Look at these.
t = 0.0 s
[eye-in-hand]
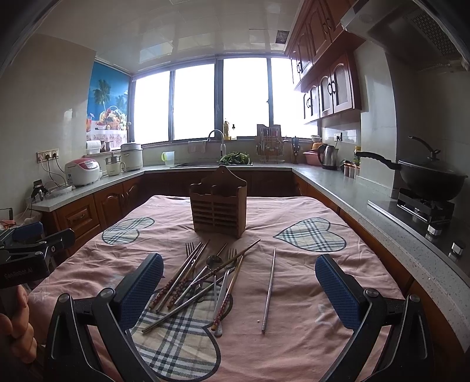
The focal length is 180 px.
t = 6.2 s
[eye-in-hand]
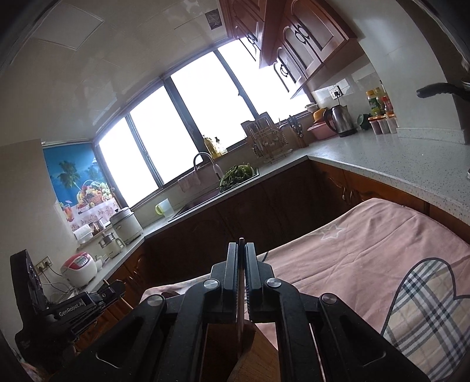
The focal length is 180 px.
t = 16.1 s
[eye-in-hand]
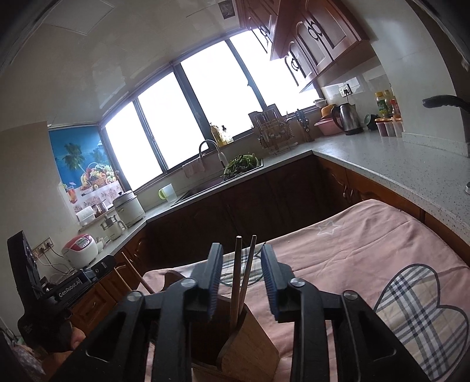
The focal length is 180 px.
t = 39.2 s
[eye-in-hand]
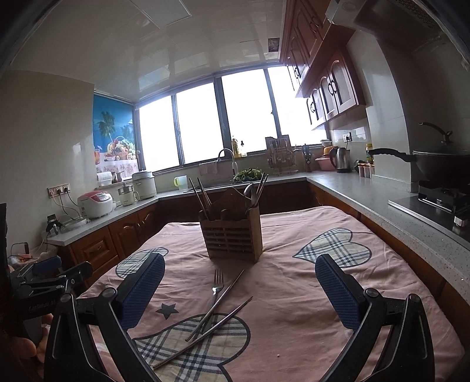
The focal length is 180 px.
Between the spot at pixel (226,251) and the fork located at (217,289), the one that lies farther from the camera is the spot at pixel (226,251).
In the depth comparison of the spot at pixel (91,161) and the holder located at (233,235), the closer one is the holder located at (233,235).
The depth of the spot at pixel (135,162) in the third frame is 81.5 inches.
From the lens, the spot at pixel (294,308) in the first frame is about 9.6 inches away.
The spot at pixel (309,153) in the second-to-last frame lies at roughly 43.0 inches from the camera.
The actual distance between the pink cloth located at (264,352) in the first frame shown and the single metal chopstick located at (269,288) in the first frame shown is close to 4.9 inches.
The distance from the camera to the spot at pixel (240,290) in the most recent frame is 13.2 inches.
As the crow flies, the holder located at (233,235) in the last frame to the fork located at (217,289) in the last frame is 5.7 inches.
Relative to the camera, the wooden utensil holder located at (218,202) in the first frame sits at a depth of 18.6 inches.
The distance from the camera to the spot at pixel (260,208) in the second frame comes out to 48.6 inches.
